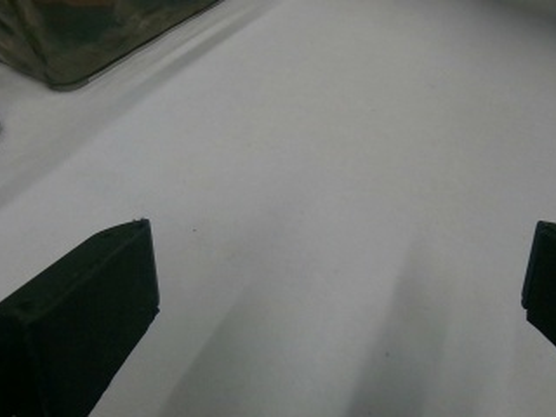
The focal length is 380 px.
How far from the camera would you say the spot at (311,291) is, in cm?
13.2 centimetres.
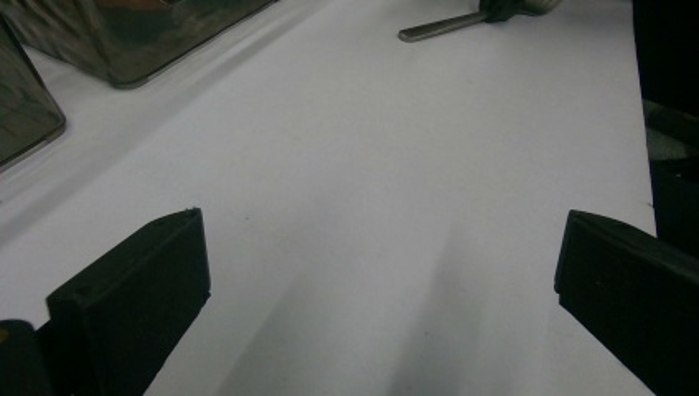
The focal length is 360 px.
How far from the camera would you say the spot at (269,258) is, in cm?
13.5 centimetres.
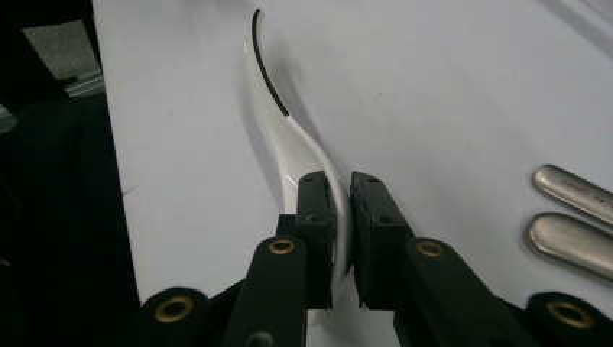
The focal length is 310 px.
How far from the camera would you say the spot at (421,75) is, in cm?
15.2 centimetres.
